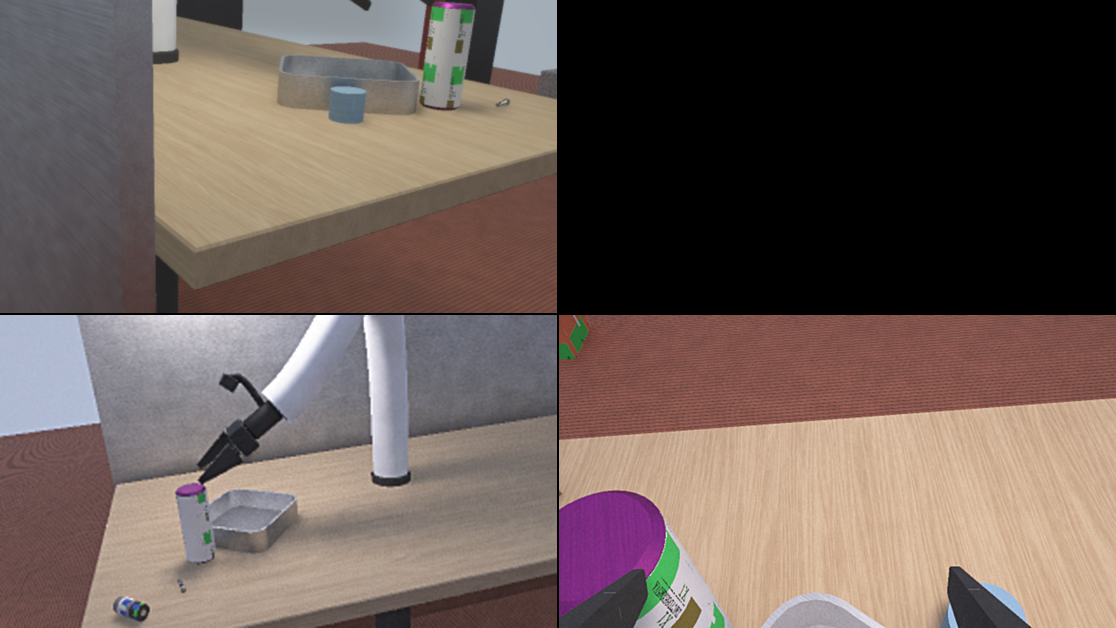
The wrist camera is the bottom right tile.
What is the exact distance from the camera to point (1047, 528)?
1.030 feet

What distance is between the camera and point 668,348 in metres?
1.55

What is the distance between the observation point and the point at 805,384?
4.619 feet

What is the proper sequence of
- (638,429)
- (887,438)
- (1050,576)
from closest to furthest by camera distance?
(1050,576), (887,438), (638,429)

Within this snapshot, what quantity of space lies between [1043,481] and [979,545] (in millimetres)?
78

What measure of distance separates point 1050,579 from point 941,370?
47.55 inches

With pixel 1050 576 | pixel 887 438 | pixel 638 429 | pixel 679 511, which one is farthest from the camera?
pixel 638 429

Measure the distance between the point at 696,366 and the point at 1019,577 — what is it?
4.557 ft

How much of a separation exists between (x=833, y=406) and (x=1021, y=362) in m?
0.61

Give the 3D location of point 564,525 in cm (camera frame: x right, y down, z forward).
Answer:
(-10.4, 2.0, 17.1)

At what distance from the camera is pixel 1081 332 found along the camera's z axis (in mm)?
1511

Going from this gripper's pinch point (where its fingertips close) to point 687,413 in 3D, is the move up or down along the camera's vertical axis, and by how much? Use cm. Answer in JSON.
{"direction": "up", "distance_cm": 21.0}

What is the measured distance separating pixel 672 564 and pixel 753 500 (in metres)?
0.16

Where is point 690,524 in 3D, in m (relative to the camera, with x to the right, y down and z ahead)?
(-0.107, 0.038, 0.328)

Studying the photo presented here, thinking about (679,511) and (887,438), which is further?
(887,438)

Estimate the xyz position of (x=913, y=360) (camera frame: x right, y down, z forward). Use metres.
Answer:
(0.245, -0.357, 1.457)

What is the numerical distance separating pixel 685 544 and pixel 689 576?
13.1 centimetres

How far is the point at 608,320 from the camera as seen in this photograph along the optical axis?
5.489 ft

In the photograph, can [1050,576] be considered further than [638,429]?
No

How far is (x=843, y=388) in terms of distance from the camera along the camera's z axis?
1.39m

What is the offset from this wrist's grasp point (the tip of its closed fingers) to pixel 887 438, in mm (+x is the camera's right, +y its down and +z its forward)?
(55, -65, 213)

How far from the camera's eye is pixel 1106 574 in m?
0.29

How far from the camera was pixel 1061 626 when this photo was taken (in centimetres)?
27.2

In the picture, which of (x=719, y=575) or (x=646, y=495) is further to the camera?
(x=646, y=495)

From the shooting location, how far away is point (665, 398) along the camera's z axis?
54.89 inches

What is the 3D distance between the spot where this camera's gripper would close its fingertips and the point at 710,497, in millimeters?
202

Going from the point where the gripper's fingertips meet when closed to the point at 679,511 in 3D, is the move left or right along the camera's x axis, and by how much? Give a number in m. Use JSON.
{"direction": "left", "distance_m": 0.103}
